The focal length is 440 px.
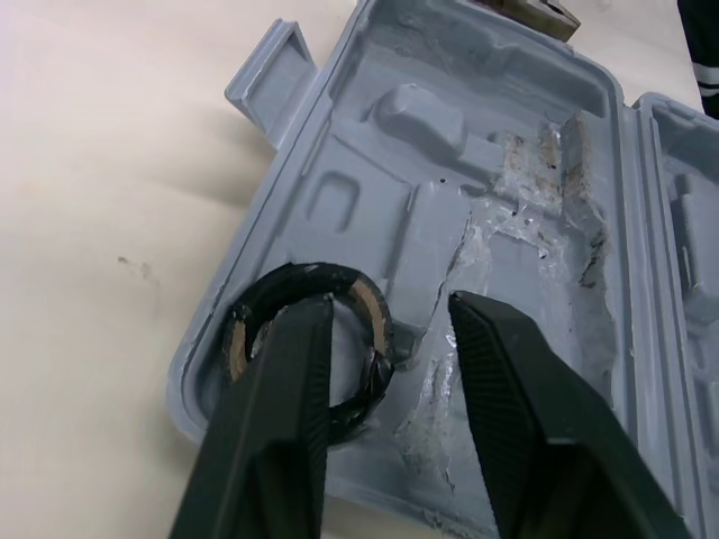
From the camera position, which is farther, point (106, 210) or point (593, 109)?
point (593, 109)

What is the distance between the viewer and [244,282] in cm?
10.8

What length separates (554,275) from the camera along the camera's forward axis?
14.6cm

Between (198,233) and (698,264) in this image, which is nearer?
(198,233)

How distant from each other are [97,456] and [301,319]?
0.06 m

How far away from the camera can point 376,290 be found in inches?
4.42

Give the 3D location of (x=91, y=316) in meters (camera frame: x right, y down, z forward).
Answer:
(-0.070, 0.012, 0.116)

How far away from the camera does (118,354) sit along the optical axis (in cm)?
11.3

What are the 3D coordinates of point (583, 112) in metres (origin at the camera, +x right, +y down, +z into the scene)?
(0.093, -0.064, 0.180)

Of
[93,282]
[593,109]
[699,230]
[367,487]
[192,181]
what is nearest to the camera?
[367,487]

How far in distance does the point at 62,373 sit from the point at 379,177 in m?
0.10

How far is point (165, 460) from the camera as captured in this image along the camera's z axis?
10.3 cm

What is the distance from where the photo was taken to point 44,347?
0.11 metres

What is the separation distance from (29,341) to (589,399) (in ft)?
0.41

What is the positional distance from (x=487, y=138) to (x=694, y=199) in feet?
0.29

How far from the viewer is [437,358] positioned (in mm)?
121

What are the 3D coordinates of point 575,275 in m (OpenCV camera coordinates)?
(0.073, 0.002, 0.148)

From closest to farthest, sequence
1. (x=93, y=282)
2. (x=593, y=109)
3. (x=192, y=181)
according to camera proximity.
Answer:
(x=93, y=282) < (x=192, y=181) < (x=593, y=109)

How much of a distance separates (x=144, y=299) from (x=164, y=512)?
0.177ft

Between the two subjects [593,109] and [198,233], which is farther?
[593,109]

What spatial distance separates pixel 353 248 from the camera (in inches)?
5.16

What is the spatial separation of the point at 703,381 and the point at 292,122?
0.508ft

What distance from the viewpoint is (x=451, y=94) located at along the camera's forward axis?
0.580 ft
